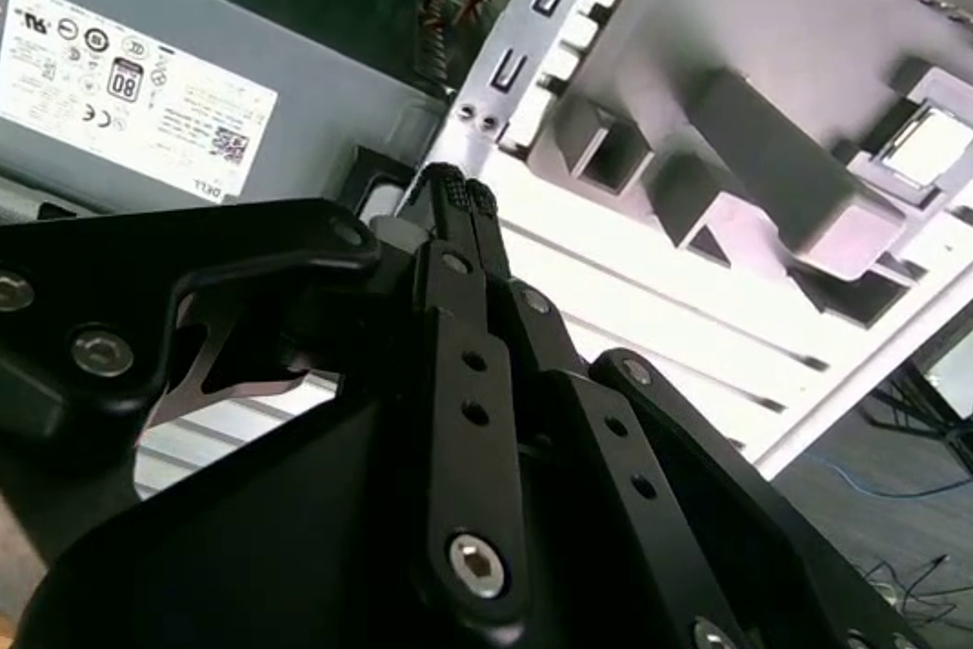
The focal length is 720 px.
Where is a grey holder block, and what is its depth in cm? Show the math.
Position in the image: (839, 226)
Edge pixels: (763, 208), (817, 144)
Span in pixels = √((817 - 763)² + (208 - 144)²) = 84 px
True span ≈ 3.0 cm
Distance = focal length × true span / span in pixels = 720 × 3.0 / 84 = 25.7 cm
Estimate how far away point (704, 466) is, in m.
0.102
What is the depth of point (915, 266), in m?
0.417
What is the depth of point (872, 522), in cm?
179.5
